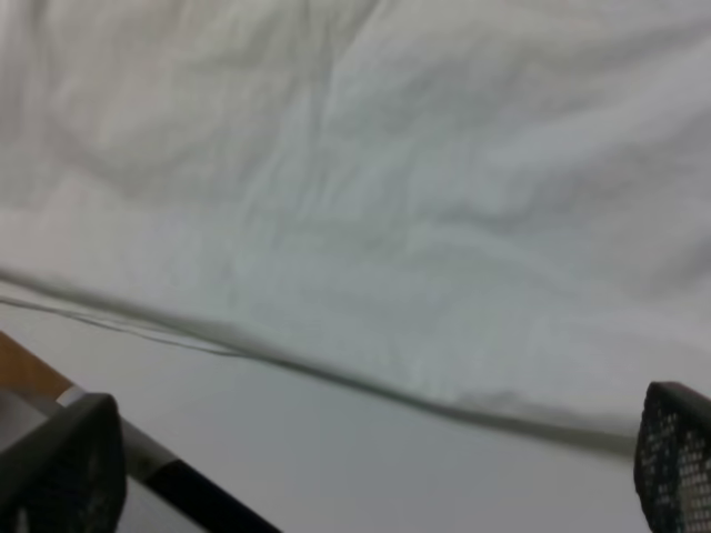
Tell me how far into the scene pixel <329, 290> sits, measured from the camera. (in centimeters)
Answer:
About 37.0 centimeters.
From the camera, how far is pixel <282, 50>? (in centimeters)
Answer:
About 38.6 centimeters.
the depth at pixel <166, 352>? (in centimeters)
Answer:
About 37.9 centimeters.
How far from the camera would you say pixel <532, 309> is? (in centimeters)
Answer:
About 35.2 centimeters.
